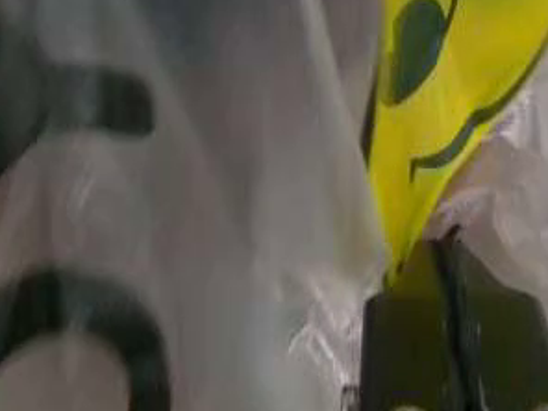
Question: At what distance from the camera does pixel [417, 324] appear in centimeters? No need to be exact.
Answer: Maybe 11 centimeters.

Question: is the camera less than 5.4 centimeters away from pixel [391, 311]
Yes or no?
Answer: no

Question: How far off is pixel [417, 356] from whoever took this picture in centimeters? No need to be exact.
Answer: 10 centimeters from the camera.

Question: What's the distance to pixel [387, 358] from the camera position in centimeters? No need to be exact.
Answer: 10 centimeters, roughly.

